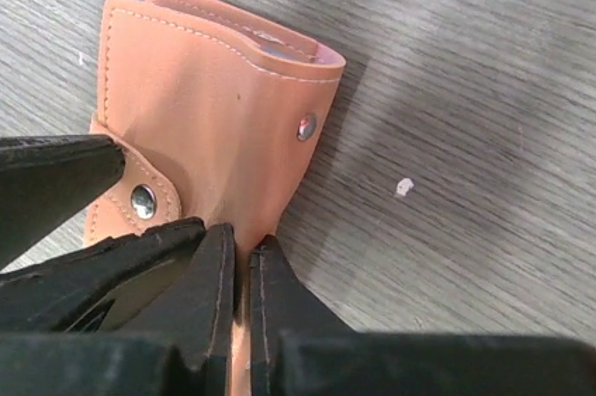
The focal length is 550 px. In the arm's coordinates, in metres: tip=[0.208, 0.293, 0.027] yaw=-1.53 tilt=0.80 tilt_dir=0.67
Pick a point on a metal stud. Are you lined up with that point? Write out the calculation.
Metal stud: pixel (142, 195)
Spot straight below the gripper: (244, 244)
Offset right in the picture ≈ -0.031 m
Offset up in the picture ≈ 0.010 m
Picture right, in the arm's axes = (cos(yaw), sin(yaw)) = (cos(-1.53), sin(-1.53)) = (0.041, -0.999)
Picture up, in the arm's axes = (-sin(yaw), cos(yaw)) = (0.999, 0.041)
Move = offset right * picture right + offset up * picture up = -0.031 * (0.041, -0.999) + 0.010 * (0.999, 0.041) = (0.009, 0.031) m
Target = tip + move = (0.208, 0.293) + (0.009, 0.031) = (0.217, 0.324) m
Length of the move = sqrt(0.009^2 + 0.031^2) = 0.032 m
Lined up (within 0.02 m)? 0.032 >= 0.02, so no
